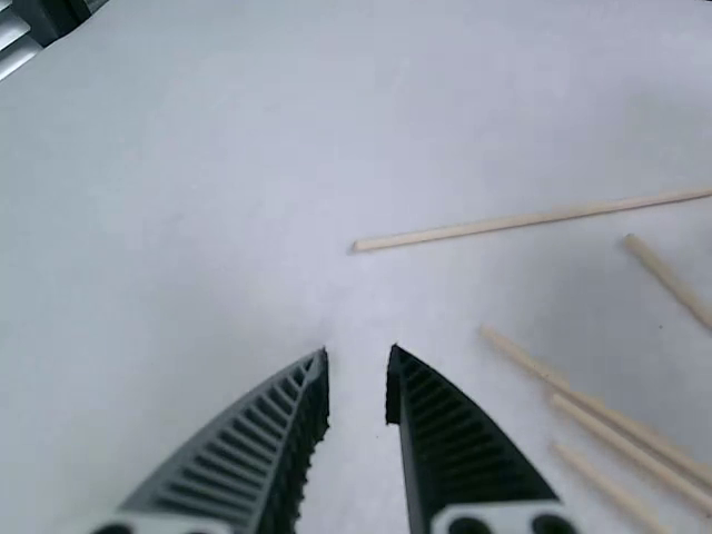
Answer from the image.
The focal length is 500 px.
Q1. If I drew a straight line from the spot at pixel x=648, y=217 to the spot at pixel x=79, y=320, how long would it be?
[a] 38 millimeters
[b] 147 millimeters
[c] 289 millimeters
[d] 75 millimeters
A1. c

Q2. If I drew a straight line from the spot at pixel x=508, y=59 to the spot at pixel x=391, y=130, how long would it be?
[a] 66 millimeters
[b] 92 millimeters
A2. b

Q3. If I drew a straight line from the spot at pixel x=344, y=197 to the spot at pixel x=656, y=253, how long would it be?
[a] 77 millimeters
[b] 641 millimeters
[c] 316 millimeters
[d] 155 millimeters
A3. d

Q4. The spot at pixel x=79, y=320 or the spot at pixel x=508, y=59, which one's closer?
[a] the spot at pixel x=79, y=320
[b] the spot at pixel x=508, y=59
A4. a

